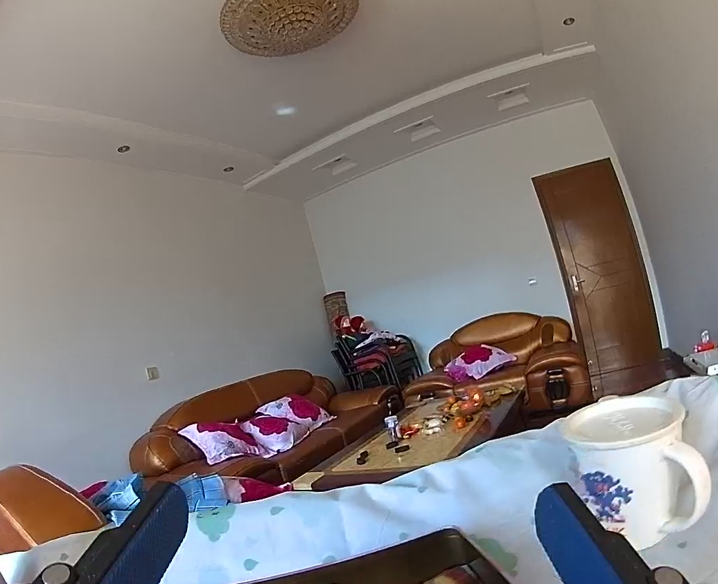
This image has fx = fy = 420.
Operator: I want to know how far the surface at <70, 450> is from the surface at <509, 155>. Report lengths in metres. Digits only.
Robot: 4.68
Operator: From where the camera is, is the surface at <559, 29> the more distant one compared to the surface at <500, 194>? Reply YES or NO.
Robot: NO.
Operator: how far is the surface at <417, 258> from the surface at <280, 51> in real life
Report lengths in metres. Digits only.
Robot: 2.80
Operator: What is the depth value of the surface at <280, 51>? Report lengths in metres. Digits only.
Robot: 2.28
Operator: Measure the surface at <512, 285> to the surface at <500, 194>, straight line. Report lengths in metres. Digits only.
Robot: 0.98
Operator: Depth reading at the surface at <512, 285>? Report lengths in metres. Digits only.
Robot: 4.14
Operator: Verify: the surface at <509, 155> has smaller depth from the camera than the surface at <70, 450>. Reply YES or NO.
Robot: NO.
